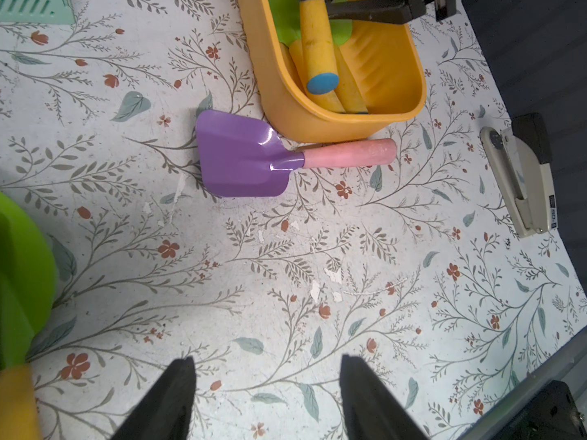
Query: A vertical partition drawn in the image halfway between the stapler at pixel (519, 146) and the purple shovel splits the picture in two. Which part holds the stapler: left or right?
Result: right
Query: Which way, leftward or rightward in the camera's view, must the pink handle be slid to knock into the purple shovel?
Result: leftward
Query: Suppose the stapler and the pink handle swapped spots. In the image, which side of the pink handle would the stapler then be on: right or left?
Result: left
